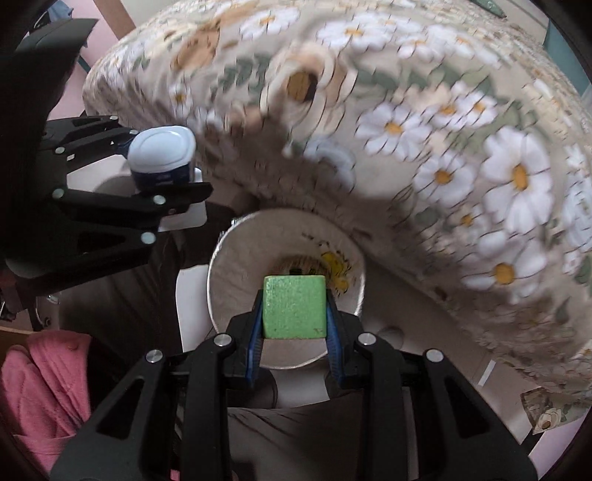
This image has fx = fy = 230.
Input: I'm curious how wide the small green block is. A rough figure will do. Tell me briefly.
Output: It's about 28 millimeters across.
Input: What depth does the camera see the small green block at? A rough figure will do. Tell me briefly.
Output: I'd say 99 millimeters.
